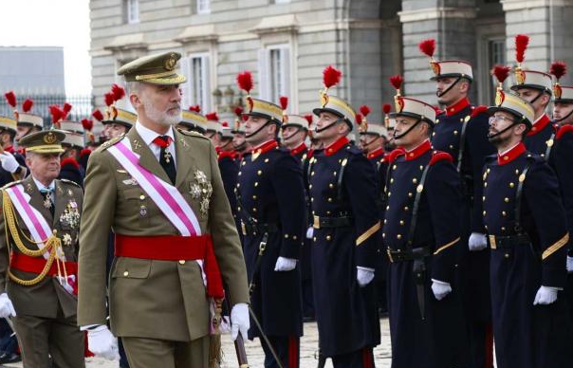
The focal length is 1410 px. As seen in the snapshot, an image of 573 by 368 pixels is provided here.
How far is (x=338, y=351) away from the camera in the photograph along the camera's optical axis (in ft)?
31.2

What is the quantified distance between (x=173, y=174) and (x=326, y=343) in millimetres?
3244

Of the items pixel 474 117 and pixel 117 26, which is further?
pixel 117 26

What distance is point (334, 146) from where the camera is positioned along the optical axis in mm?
9850

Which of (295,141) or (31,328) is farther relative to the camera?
(295,141)

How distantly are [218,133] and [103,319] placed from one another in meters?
8.86

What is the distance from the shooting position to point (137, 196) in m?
6.51

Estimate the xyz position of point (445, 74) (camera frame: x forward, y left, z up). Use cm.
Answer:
(1019, -115, 79)

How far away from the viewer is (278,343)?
10229 mm

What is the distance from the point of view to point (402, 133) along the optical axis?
29.7ft

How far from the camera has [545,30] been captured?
101ft

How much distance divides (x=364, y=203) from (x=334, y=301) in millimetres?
706

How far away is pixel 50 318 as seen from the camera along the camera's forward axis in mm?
8872

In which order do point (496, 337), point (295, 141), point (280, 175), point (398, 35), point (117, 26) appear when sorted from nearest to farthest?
point (496, 337)
point (280, 175)
point (295, 141)
point (398, 35)
point (117, 26)

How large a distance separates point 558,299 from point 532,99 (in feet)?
6.57

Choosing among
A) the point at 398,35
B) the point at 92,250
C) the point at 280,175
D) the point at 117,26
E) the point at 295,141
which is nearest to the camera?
the point at 92,250

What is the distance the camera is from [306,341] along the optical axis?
12.7 meters

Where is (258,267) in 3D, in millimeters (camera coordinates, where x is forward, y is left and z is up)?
(10205, 202, -607)

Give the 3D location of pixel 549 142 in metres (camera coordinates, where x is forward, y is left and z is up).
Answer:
(9.64, -1.80, 0.28)

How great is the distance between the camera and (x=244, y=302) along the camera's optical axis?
6.71m

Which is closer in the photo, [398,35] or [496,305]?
[496,305]

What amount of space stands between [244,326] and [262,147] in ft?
12.5

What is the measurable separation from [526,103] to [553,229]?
950 millimetres
